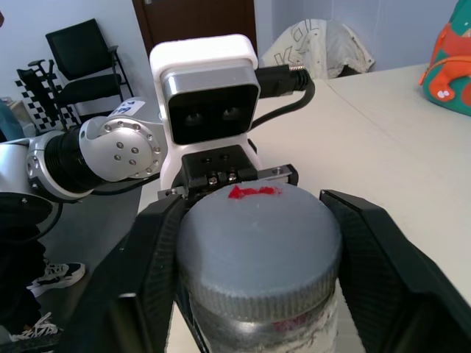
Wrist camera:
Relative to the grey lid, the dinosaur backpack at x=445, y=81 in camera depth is farther.
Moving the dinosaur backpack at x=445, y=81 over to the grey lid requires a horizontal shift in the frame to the left.
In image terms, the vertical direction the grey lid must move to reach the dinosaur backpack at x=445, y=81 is up.
